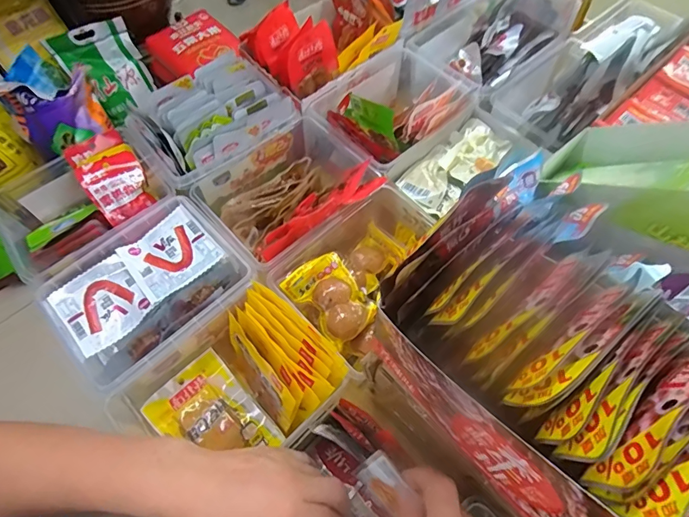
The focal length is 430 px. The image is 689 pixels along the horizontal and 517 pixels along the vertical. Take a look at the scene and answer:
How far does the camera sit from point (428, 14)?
653 millimetres

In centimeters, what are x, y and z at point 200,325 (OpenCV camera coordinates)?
(-15.1, 7.0, 44.1)

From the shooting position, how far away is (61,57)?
1482mm

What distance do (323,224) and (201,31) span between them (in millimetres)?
1400

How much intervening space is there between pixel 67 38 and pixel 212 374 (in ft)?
5.010

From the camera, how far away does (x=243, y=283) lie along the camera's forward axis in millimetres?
456

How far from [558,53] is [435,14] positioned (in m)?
0.193

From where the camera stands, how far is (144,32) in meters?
1.567

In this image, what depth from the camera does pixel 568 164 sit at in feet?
1.400

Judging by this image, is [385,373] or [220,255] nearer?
[385,373]

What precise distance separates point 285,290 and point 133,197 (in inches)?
9.66

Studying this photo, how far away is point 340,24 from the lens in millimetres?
700

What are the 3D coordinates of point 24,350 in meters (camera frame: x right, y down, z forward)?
(-1.081, 0.310, 1.399)

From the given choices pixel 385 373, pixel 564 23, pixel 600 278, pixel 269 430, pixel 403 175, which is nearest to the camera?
pixel 600 278

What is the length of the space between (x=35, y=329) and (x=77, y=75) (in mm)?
845

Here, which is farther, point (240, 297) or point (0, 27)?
point (0, 27)

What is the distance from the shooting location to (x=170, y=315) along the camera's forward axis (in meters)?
0.479

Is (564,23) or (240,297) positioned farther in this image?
(564,23)

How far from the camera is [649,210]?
29.2 centimetres

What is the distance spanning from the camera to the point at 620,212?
30.7 centimetres

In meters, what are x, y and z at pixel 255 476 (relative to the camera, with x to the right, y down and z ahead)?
(-0.068, 0.166, 0.323)

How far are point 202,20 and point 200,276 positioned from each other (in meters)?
1.432

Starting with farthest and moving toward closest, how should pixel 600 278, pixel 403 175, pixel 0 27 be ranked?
pixel 0 27 → pixel 403 175 → pixel 600 278
